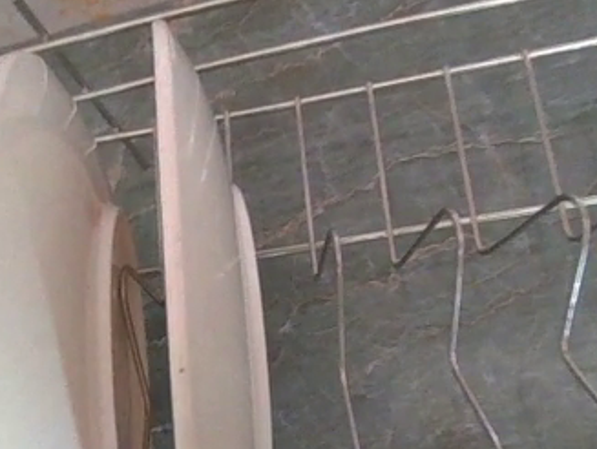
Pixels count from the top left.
- Which would the camera see as farther away: the spot at 103,212 or the spot at 296,241?
A. the spot at 103,212
B. the spot at 296,241
- B. the spot at 296,241
- Camera distance of the spot at 583,28?
A. 40.4 in
B. 26.9 in
C. 17.9 in
D. 11.9 in
- D. 11.9 in
- Calculate the distance from the spot at 387,187 to the spot at 435,426.
A. 6.7 in
B. 3.9 in
- B. 3.9 in
- How far away does the spot at 168,10 sit from the point where this was shot?
A. 7.4 in
B. 13.8 in
- B. 13.8 in
- Not the pixel distance, the real one: how far is the spot at 296,241 from the spot at 283,212?
- 0.6 in
